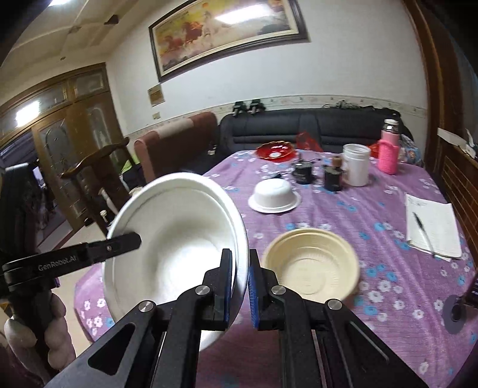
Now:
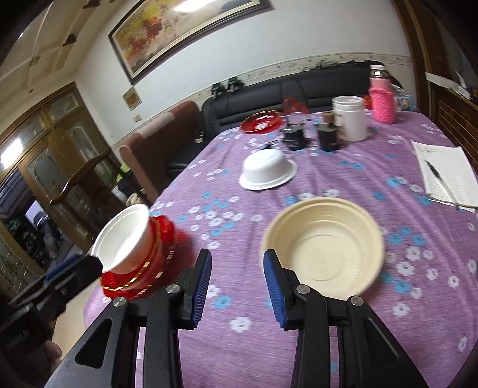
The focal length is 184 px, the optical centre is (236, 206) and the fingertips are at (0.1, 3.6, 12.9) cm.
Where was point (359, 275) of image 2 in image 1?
[335, 294]
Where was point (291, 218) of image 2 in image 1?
[288, 241]
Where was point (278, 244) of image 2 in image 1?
[274, 260]
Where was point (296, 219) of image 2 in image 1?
[292, 243]
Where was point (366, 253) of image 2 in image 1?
[344, 279]
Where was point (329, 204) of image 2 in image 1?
[321, 235]
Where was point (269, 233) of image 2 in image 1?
[268, 250]
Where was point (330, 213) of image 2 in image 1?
[320, 243]
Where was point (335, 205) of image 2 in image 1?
[325, 237]
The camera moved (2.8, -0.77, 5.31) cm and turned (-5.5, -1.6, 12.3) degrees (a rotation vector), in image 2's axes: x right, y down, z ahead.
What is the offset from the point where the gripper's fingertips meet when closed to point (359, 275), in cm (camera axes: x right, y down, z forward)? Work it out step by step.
Match in image 1: (335, 294)
Lens distortion: noticeable, but triangulation still works here
With the camera's turn undone = (335, 294) rotated by (5.5, 1.6, -12.3) degrees = (353, 252)
Parallax in y = 252 - 275 = -23 px
Pixels from centre = 252 - 206 = 46 px
Depth = (focal length · move down - pixels from centre · move ahead) / parallax = (184 · (-0.77) - 46 · 5.31) / (-23) = (-141.68 - 244.26) / (-23) = -385.94 / (-23) = 16.8 cm
Right of the camera ≈ 14.4 cm
Down from the camera ≈ 8.0 cm
Offset = (right, down, depth) - fingertips = (14.4, 8.0, 16.8) - (0.1, 3.6, 12.9) = (14.3, 4.4, 3.9) cm
Would the fingertips close on that exact spot? no
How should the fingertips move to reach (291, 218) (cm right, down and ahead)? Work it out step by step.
Match in image 1: (288, 241)
Lens distortion: small
With the camera's turn undone = (288, 241) rotated by (5.5, 1.6, -12.3) degrees = (297, 211)
Parallax in y = 211 - 218 = -7 px, too small to triangulate
Depth by eye ≈ 23.8 cm
Right of the camera ≈ 7.3 cm
Down from the camera ≈ 1.6 cm
Offset = (right, down, depth) - fingertips = (7.3, 1.6, 23.8) - (0.1, 3.6, 12.9) = (7.2, -2.0, 10.9) cm
Would the fingertips close on that exact spot? no
